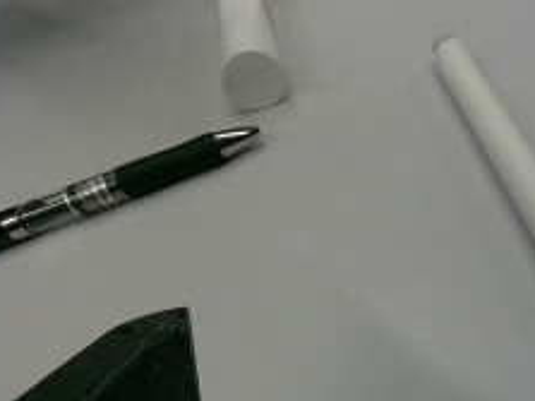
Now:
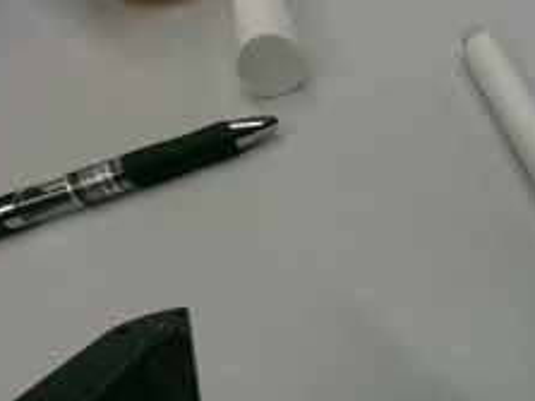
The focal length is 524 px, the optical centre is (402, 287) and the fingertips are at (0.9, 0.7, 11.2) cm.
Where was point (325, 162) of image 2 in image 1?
[304, 167]
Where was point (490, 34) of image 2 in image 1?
[458, 41]
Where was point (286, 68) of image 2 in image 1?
[268, 83]
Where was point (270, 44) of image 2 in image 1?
[253, 60]
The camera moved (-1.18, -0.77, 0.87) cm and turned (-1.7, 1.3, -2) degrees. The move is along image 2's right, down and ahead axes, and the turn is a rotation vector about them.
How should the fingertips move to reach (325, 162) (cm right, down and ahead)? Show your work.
In image 1: (304, 167)
Lens distortion: small
With the camera's turn undone = (304, 167) rotated by (1.7, -1.3, 2) degrees = (295, 146)
Disparity in x = 295 - 325 = -30 px
Pixels from centre = 295 - 402 = -107 px
Depth = (focal length · move right - pixels from centre · move ahead) / disparity = (524 · (-1.18) - (-107) · 0.87) / (-30) = (-618.32 - (-93.09)) / (-30) = -525.23 / (-30) = 17.5 cm
Right of the camera = (x - centre x) · depth / focal length = (325 - 402) · 17.5 / 524 = -2.6 cm
Down from the camera = (y - centre y) · depth / focal length = (162 - 287) · 17.5 / 524 = -4.2 cm
Offset = (right, down, depth) - fingertips = (-2.6, -4.2, 17.5) - (0.9, 0.7, 11.2) = (-3.5, -4.9, 6.3) cm
If I closed now, would that point be between the fingertips? no
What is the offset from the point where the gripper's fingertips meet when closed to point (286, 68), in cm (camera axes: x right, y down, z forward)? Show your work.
In image 1: (268, 83)
Lens distortion: small
With the camera's turn undone = (268, 83) rotated by (1.7, -1.3, 2) degrees = (261, 59)
Disparity in x = 261 - 286 = -25 px
Pixels from centre = 261 - 402 = -141 px
Depth = (focal length · move right - pixels from centre · move ahead) / disparity = (524 · (-1.18) - (-141) · 0.87) / (-25) = (-618.32 - (-122.67)) / (-25) = -495.65 / (-25) = 19.8 cm
Right of the camera = (x - centre x) · depth / focal length = (286 - 402) · 19.8 / 524 = -4.4 cm
Down from the camera = (y - centre y) · depth / focal length = (68 - 287) · 19.8 / 524 = -8.3 cm
Offset = (right, down, depth) - fingertips = (-4.4, -8.3, 19.8) - (0.9, 0.7, 11.2) = (-5.3, -9.0, 8.6) cm
If I closed now, would that point be between the fingertips? no
